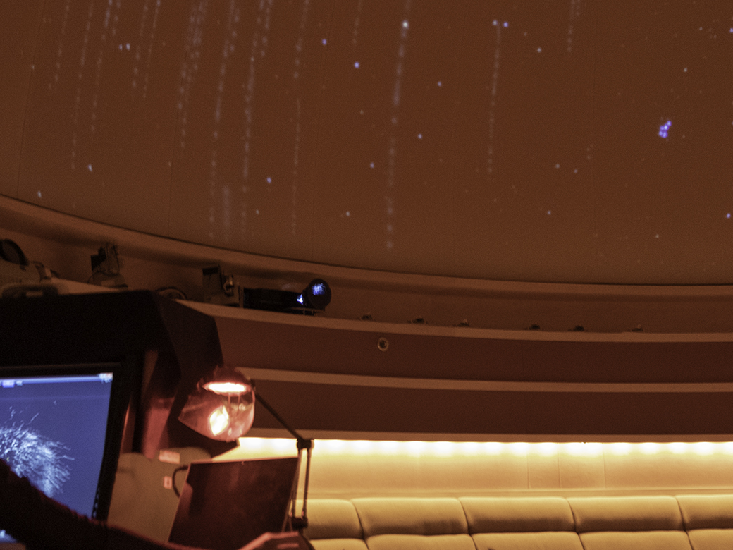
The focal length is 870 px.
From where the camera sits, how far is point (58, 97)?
131 inches

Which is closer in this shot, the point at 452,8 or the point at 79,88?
the point at 79,88

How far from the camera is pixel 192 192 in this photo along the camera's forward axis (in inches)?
151

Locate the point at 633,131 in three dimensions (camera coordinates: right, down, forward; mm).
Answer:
(1310, -714, 4589)

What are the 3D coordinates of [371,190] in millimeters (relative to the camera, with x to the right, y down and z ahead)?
(18, -412, 4278)

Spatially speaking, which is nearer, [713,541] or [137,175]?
[137,175]

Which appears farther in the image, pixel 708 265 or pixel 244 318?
pixel 708 265

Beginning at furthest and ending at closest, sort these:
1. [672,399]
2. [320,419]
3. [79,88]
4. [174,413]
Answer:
1. [672,399]
2. [320,419]
3. [79,88]
4. [174,413]

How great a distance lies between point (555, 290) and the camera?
186 inches

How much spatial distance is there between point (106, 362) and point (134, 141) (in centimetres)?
262

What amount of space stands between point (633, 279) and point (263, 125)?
2251 mm

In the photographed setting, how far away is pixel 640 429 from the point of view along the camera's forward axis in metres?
4.77

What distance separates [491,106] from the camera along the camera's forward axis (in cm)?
435

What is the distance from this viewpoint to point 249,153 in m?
3.94

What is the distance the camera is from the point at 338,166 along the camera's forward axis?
4.16 metres

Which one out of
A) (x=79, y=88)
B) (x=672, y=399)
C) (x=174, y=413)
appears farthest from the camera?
(x=672, y=399)

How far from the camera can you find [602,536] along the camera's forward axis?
4.41 meters

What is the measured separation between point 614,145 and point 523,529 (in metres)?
1.95

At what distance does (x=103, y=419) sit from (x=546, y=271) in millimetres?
3884

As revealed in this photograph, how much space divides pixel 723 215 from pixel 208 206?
2.74 metres

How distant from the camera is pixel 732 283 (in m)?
5.06

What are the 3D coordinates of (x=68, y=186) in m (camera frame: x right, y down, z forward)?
(-1.20, -0.36, 3.41)

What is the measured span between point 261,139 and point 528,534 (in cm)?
224
